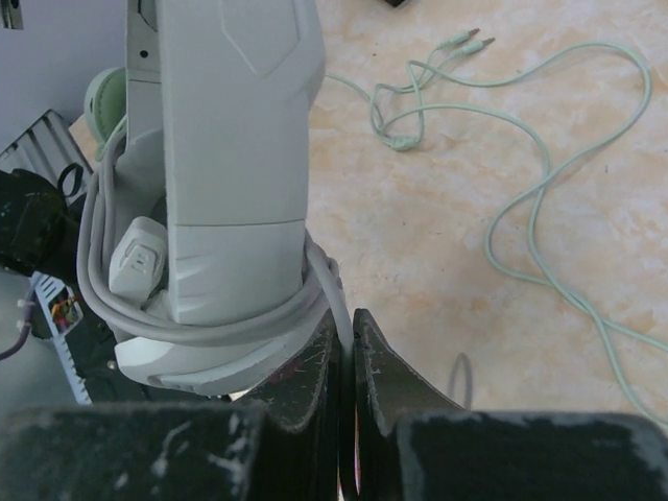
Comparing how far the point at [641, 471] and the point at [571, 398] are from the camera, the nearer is the point at [641, 471].
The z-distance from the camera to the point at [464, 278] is 36.1 centimeters.
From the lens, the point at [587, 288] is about 32.2 centimeters away.
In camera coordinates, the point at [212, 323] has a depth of 14.2 centimeters.
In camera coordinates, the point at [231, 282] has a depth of 13.7 centimeters.
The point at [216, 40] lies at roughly 11.5 centimeters from the camera.
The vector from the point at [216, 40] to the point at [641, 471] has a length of 12.0 centimeters.
